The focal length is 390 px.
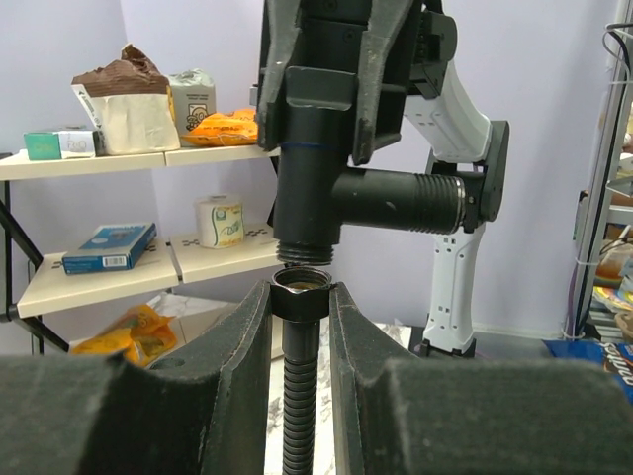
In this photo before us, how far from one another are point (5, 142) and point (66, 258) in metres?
0.246

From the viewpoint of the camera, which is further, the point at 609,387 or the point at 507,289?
the point at 507,289

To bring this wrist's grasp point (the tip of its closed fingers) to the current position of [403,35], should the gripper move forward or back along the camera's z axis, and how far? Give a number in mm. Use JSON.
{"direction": "forward", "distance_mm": 26}

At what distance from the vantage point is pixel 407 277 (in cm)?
92.9

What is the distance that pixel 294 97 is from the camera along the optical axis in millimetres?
124

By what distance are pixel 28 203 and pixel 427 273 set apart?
0.852m

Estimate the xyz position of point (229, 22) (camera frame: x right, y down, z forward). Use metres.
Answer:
(-0.195, -0.480, 0.838)

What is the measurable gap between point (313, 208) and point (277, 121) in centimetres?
3.1

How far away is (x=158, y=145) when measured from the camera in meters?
0.597

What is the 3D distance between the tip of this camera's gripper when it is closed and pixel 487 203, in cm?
40.2

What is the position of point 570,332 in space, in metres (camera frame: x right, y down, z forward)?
(0.529, 0.189, 0.808)

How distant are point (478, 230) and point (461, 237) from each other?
0.97 inches

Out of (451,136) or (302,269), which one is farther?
(451,136)

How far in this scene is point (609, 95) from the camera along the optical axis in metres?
0.662

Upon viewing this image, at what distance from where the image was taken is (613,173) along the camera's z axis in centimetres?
68.7

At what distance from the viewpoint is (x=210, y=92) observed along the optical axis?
722mm

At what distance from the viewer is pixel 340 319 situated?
0.348 feet

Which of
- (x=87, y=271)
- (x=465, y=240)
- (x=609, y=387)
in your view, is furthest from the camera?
(x=87, y=271)

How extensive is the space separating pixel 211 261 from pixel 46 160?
0.967ft

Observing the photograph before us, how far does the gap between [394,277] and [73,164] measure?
689mm

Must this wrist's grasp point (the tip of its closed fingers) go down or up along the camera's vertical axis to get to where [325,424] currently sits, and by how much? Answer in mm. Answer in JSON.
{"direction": "down", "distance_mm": 281}

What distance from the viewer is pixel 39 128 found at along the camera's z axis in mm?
743

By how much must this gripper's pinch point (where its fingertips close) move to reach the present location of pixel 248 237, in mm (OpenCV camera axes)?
(-147, -28, 694)

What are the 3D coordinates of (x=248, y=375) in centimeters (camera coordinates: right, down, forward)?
(-1.6, 3.0, 8.7)

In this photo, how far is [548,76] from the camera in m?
0.702

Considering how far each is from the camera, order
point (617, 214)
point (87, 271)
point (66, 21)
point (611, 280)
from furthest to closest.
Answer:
1. point (611, 280)
2. point (66, 21)
3. point (617, 214)
4. point (87, 271)

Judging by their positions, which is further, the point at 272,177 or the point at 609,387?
the point at 272,177
